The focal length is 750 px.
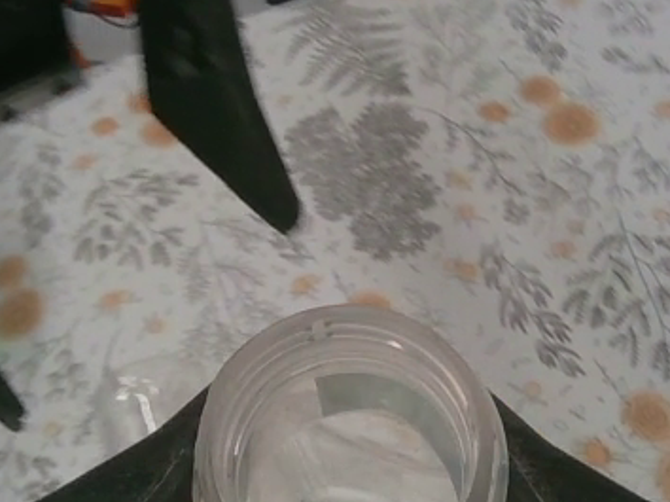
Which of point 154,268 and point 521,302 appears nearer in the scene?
point 521,302

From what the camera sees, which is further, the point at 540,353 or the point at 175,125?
the point at 540,353

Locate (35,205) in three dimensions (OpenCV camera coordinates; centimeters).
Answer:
(-22.7, -3.4, 57.4)

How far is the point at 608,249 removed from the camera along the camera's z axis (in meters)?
0.46

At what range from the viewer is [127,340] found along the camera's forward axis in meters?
0.49

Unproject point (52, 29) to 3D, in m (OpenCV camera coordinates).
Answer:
(-0.084, -0.066, 0.229)

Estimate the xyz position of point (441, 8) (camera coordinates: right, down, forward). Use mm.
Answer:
(89, -199, 625)

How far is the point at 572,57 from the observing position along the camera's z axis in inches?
22.22

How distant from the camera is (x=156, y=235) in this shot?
0.54m

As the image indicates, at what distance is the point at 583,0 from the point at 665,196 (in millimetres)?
204

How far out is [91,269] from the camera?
52.6 cm

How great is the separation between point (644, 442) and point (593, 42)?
32.0cm

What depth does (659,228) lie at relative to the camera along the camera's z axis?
0.46 m

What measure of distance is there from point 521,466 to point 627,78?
1.670 feet

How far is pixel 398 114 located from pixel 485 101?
0.07 meters

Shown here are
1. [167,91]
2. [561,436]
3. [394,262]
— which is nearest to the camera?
[167,91]

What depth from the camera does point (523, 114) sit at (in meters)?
0.54

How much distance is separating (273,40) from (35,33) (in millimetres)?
428

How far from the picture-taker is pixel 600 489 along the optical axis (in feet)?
0.29

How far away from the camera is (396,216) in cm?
50.6

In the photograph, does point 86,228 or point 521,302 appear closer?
point 521,302

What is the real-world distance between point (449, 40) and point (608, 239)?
0.733 feet

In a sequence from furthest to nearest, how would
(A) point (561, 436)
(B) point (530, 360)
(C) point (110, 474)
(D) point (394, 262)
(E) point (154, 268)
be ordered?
1. (E) point (154, 268)
2. (D) point (394, 262)
3. (B) point (530, 360)
4. (A) point (561, 436)
5. (C) point (110, 474)
